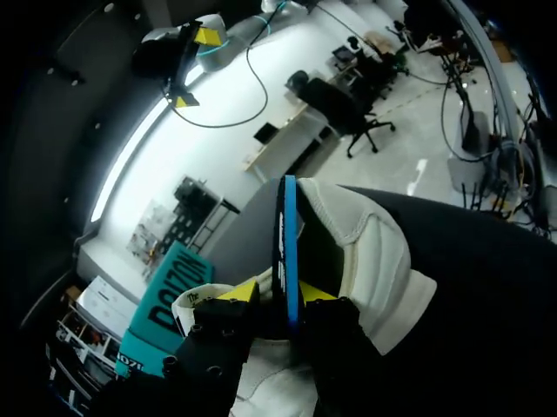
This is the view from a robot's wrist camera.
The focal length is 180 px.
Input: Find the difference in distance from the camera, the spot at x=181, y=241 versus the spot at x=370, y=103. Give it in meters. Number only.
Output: 0.99
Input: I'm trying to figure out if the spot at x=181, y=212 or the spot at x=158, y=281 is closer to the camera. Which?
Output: spot at x=158, y=281
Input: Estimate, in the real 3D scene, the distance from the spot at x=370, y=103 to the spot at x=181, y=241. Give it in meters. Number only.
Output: 3.04
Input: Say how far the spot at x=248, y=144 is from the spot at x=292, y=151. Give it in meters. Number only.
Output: 0.81
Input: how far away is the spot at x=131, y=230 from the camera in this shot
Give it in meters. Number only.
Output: 2.57
